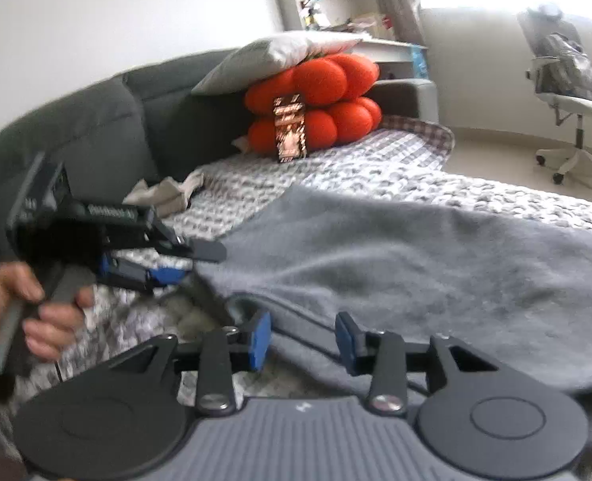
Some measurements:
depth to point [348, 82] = 0.64 meters
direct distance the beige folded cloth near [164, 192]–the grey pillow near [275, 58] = 0.38 meters
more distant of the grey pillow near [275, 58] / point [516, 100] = point [516, 100]
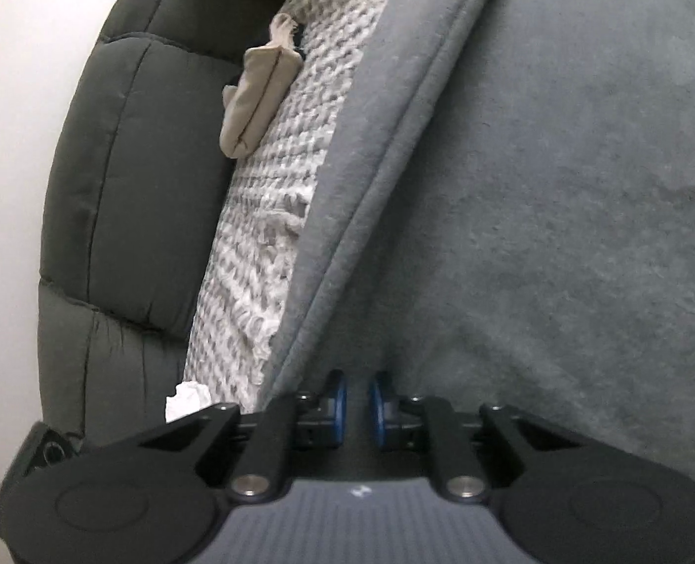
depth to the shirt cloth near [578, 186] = 0.09 meters
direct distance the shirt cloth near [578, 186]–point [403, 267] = 0.08 meters
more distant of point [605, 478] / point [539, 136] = point [539, 136]
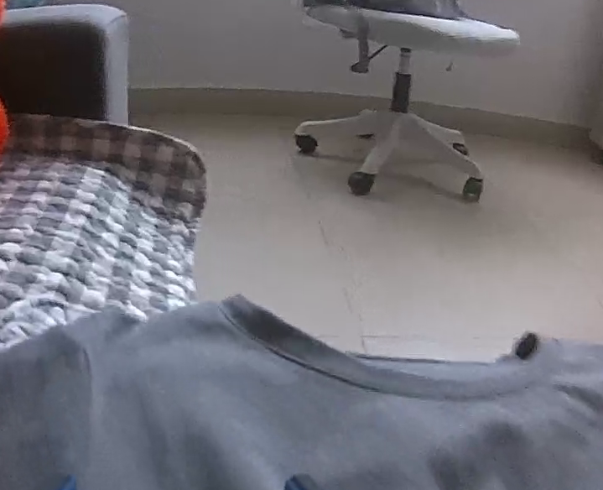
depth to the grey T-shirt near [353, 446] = 0.26 meters
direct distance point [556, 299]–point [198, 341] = 1.14 meters
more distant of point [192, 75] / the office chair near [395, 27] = point [192, 75]
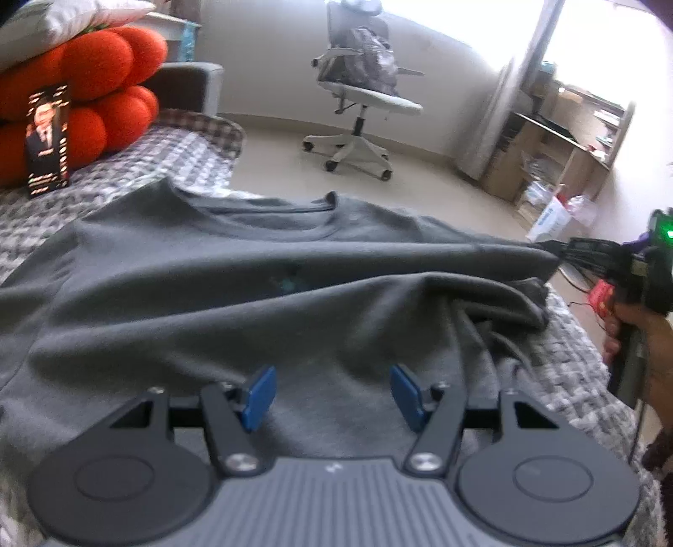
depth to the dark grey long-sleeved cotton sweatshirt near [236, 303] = 0.21 meters
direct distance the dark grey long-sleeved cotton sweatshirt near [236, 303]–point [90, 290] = 0.11 meters
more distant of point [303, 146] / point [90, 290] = point [303, 146]
